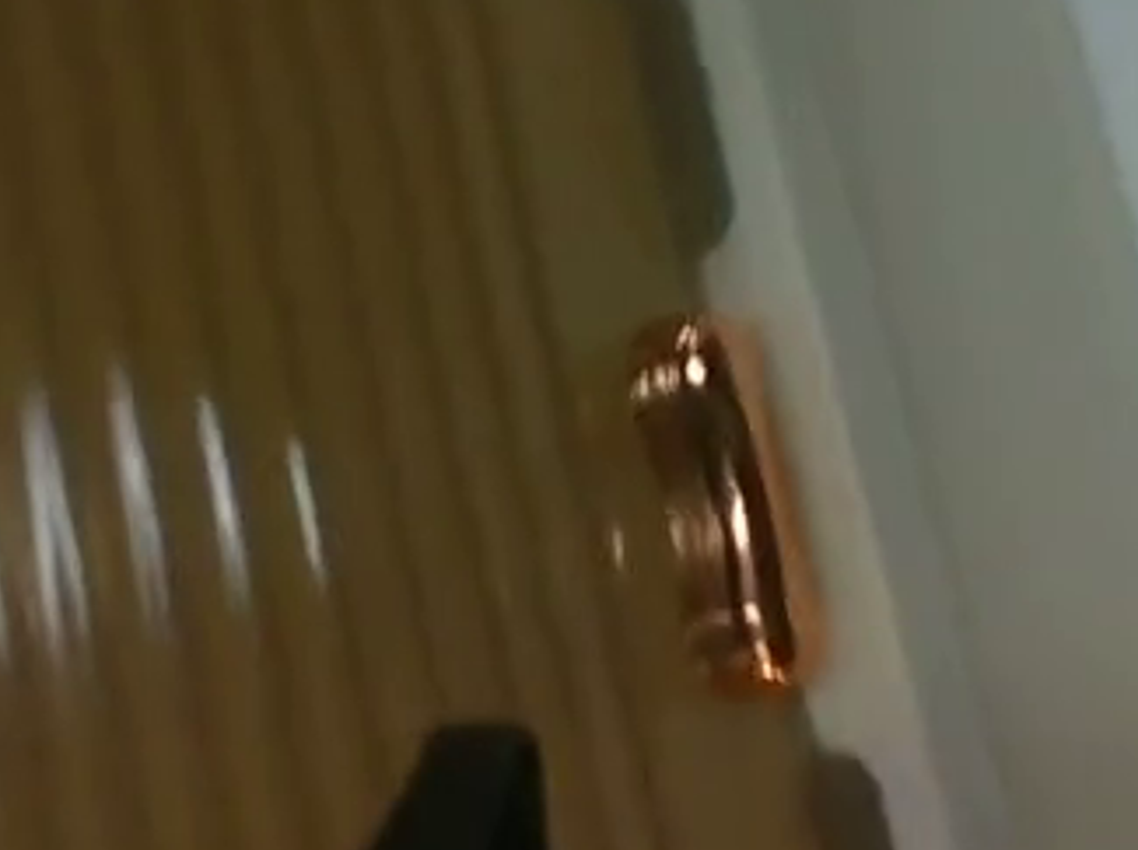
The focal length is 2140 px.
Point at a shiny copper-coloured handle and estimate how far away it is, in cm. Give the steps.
Pixel: (695, 376)
Endpoints: (679, 318), (767, 689)
Size in pixels = sqrt((767 - 679)**2 + (689 - 318)**2) = 381 px
Actual size ~ 4.4 cm
Depth = focal length * actual size / size in pixels = 2140 * 4.4 / 381 = 24.7 cm
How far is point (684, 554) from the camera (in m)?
0.247
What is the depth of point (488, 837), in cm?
10.0
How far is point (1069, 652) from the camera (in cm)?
32.4
